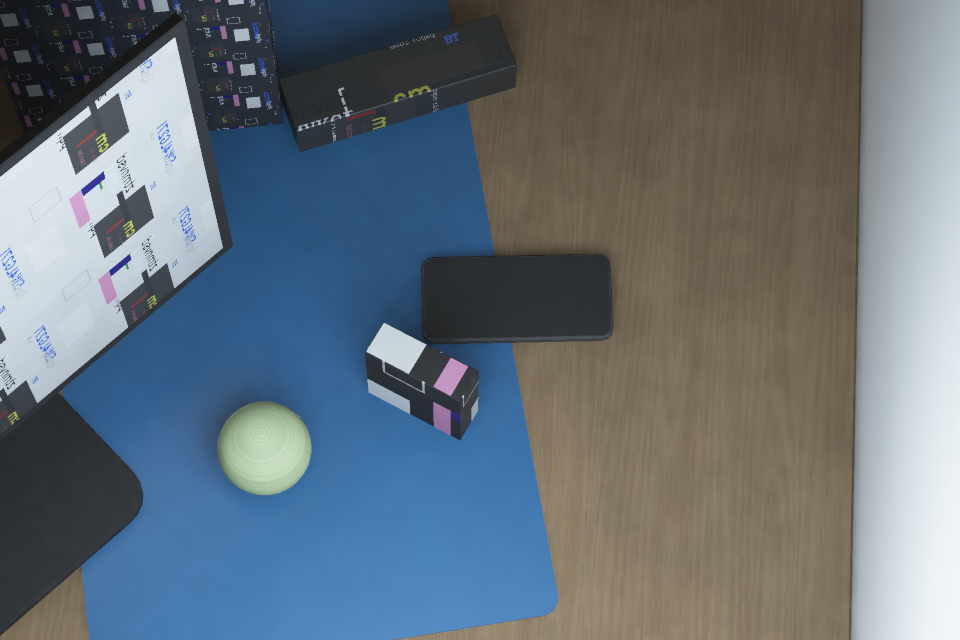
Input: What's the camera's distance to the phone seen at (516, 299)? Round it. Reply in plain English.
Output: Relative to the camera, the phone seen at (516, 299) sits at a depth of 1.7m.
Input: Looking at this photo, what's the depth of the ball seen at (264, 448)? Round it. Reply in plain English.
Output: Looking through the camera, the ball seen at (264, 448) is about 1.6m away.
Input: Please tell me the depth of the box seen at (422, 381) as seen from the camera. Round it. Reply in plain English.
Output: The box seen at (422, 381) lies at roughly 1.6m from the camera.
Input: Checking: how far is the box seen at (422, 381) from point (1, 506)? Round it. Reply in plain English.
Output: In the real scene, the box seen at (422, 381) and point (1, 506) are separated by 0.3m, point to point.
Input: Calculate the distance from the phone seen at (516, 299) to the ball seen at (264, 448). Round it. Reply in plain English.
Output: The direct distance between the phone seen at (516, 299) and the ball seen at (264, 448) works out to 0.2m.
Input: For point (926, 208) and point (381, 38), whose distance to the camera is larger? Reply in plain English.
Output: Of point (926, 208) and point (381, 38), the more distant from the viewpoint is point (381, 38).
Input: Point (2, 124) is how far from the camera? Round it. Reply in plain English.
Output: Point (2, 124) sits 1.8m from the camera.
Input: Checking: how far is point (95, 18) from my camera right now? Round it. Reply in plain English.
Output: Measured from the camera, point (95, 18) is 1.6m away.
